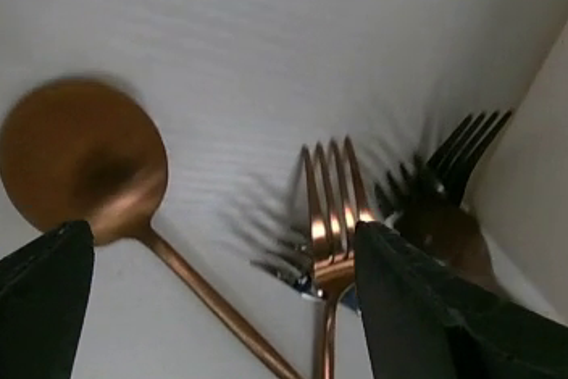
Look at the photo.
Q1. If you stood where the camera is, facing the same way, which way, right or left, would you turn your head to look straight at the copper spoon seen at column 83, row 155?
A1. left

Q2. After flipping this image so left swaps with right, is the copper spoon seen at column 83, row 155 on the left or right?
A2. right

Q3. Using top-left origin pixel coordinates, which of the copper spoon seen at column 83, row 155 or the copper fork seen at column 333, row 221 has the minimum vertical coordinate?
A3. the copper spoon

